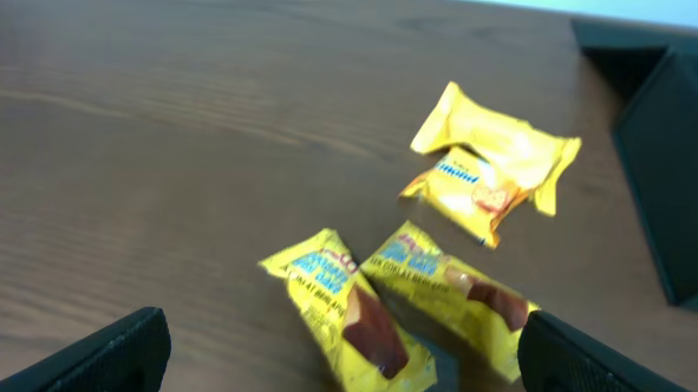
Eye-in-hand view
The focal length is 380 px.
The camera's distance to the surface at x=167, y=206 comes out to 11 in.
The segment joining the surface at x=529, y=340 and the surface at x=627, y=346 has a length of 7 in.
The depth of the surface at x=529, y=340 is 4 in.
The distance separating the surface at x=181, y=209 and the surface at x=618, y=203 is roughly 13 in.
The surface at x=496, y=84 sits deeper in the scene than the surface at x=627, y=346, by 7 in.
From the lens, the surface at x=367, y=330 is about 7 in away.
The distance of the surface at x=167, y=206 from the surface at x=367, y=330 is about 7 in.
